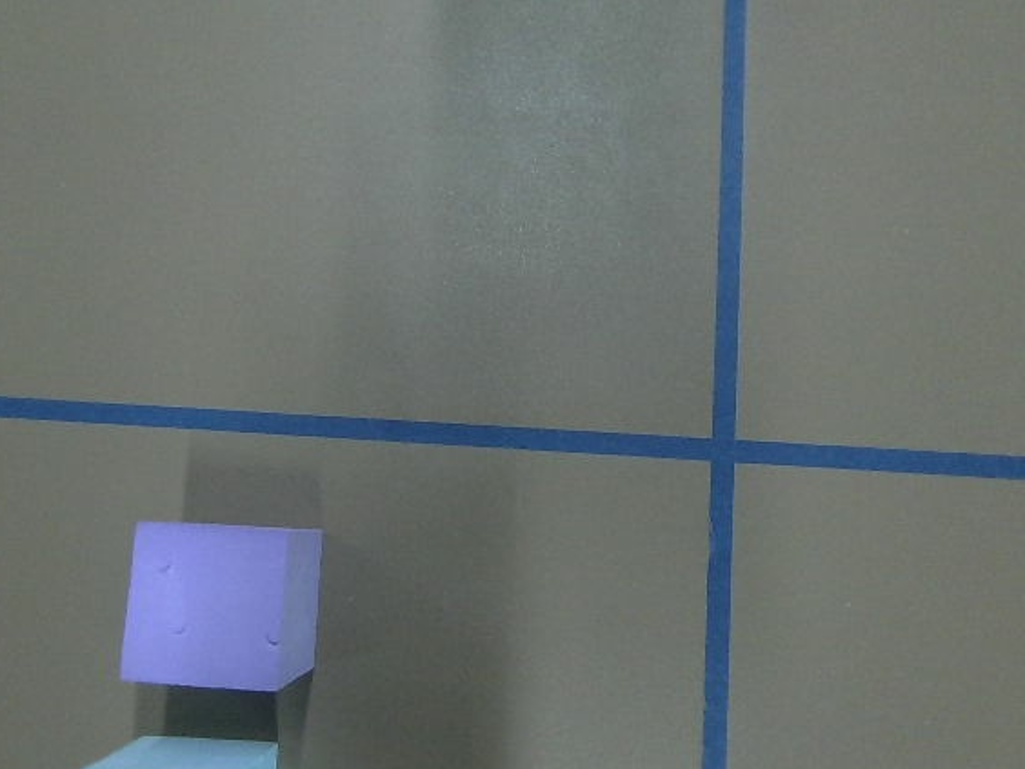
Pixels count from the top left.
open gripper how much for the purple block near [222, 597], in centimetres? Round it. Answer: Approx. 8 centimetres.
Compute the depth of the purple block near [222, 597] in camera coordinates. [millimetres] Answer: Approx. 317 millimetres.
